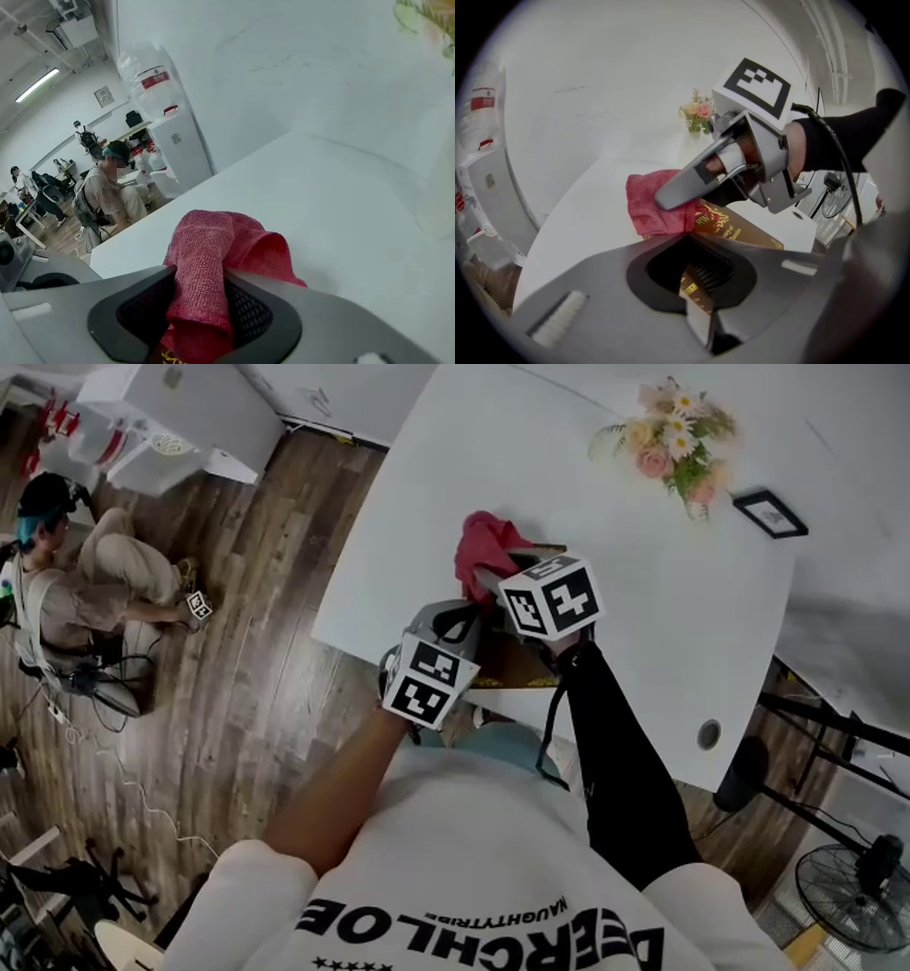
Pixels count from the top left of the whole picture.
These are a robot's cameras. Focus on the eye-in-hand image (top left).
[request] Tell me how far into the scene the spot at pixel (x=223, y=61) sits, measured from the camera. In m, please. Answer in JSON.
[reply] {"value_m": 0.467}
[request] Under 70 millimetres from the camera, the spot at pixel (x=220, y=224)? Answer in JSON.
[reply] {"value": false}
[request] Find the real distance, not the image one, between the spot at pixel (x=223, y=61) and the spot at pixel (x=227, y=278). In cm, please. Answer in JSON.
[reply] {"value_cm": 62.8}
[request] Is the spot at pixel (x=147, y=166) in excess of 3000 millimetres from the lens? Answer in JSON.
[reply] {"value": false}
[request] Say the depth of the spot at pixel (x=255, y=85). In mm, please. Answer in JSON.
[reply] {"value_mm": 431}
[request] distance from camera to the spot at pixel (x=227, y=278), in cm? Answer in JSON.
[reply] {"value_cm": 7.8}
